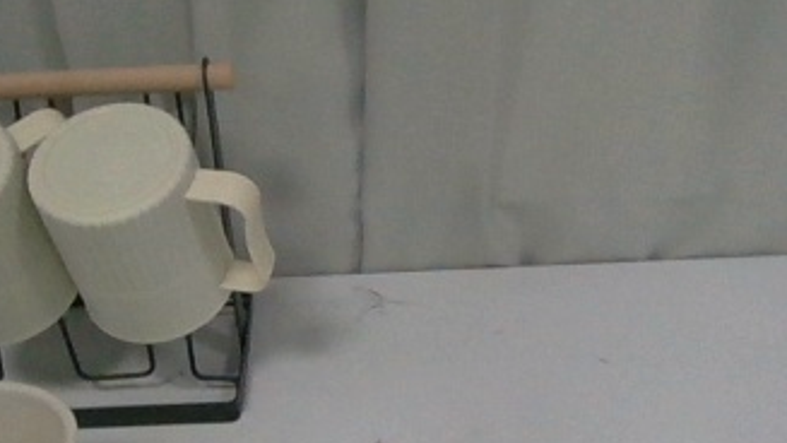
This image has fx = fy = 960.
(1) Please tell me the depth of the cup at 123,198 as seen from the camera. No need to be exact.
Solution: around 0.42 m
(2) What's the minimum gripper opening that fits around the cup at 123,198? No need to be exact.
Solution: around 0.09 m
